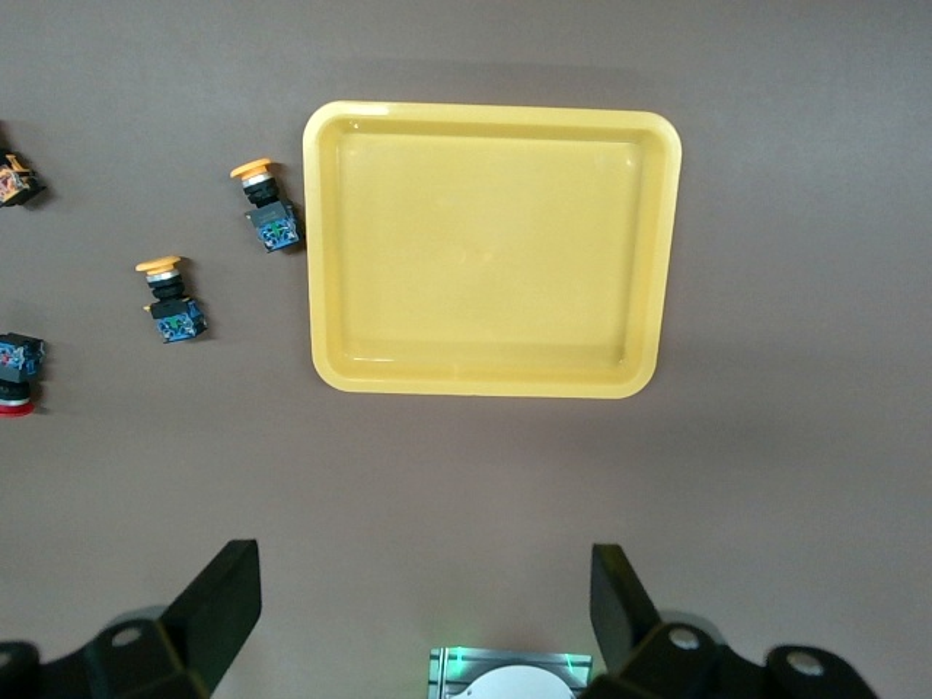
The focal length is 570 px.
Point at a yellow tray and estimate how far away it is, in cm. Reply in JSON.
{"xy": [488, 248], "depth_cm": 54.3}
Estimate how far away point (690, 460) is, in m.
0.605
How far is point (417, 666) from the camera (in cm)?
67.6
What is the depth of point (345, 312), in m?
0.560
